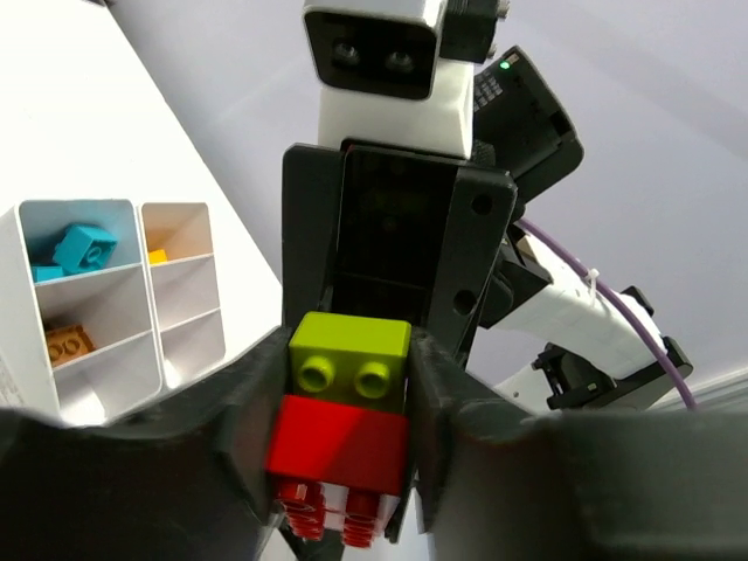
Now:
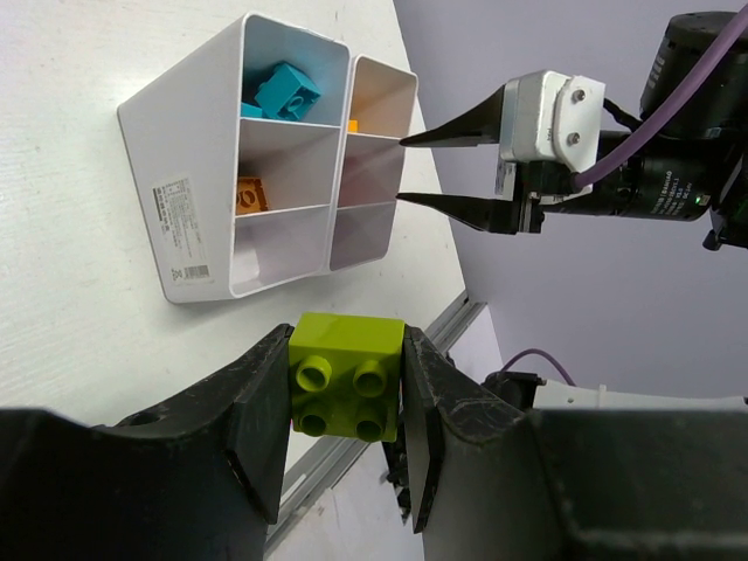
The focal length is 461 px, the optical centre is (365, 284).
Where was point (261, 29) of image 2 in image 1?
[37, 207]
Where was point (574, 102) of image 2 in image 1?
hidden
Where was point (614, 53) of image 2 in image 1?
hidden
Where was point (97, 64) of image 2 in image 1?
out of view
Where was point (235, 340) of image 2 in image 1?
hidden
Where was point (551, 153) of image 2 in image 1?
hidden
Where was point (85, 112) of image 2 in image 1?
out of view
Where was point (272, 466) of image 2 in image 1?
on the gripper
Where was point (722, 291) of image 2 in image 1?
hidden
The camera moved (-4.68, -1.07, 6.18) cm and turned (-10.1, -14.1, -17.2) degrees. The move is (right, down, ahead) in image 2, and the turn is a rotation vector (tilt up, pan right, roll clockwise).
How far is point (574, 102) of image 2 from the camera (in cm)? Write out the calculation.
Same point in image 1: hidden, so can't triangulate
Depth ≈ 22.0 cm
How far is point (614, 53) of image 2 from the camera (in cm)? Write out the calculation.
Same point in image 1: hidden, so can't triangulate
Depth ≈ 60.3 cm
